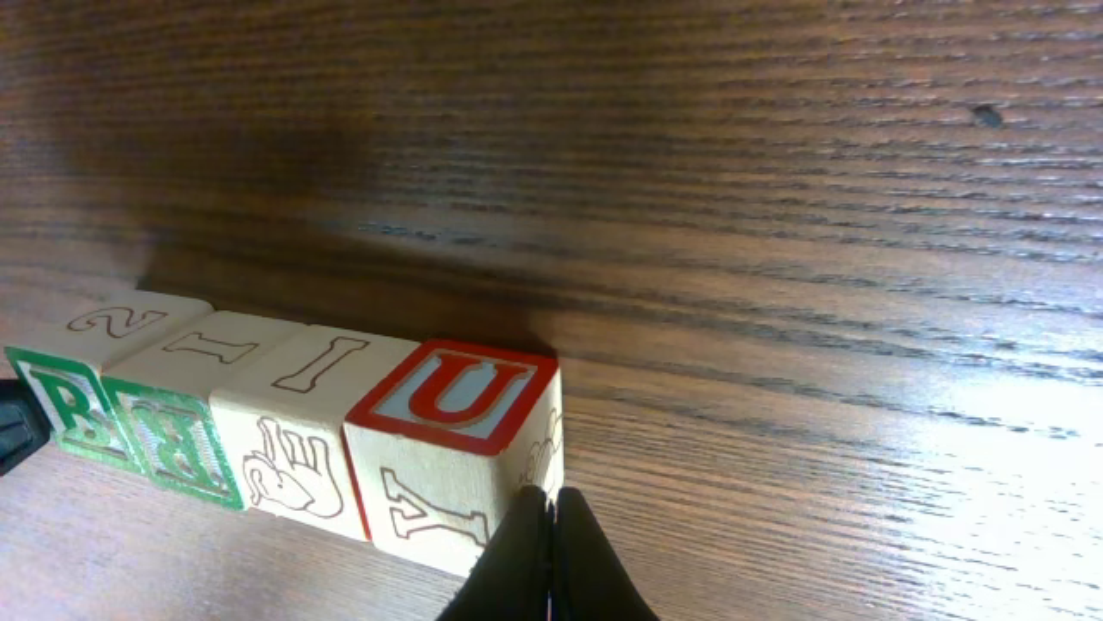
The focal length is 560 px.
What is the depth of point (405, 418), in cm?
9.5
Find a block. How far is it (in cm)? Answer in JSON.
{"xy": [454, 430], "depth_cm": 9.2}
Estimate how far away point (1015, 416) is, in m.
0.09
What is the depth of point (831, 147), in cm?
8.0
